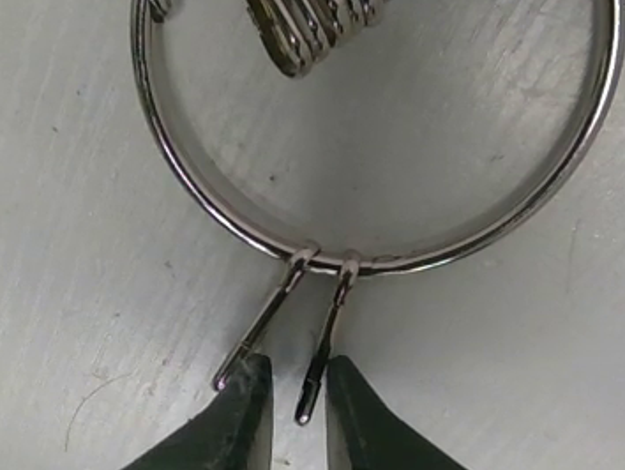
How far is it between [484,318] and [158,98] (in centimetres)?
7.8

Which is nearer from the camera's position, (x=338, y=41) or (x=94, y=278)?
(x=338, y=41)

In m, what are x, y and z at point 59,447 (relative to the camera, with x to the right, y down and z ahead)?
(-0.063, 0.053, 0.166)

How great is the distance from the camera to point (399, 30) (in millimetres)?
122

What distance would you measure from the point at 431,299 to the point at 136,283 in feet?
0.205

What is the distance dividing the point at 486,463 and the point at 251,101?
9.6 centimetres

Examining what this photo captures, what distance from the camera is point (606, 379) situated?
144mm

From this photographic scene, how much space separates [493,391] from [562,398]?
1.5 cm

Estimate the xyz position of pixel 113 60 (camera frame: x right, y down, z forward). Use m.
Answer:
(-0.037, -0.032, 0.129)

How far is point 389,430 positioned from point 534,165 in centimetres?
5.9

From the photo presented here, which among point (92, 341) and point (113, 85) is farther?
point (92, 341)

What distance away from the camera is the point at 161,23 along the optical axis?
126mm

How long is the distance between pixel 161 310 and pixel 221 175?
0.034 m

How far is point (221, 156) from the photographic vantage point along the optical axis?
0.134 m

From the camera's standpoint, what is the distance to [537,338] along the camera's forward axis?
14.2 centimetres

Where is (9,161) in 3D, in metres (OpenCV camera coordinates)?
(-0.061, -0.015, 0.139)

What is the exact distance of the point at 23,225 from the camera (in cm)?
14.4

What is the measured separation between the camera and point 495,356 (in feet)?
0.473

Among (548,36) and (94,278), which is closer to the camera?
(548,36)

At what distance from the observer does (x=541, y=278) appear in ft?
0.449

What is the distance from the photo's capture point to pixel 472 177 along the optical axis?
5.14 inches
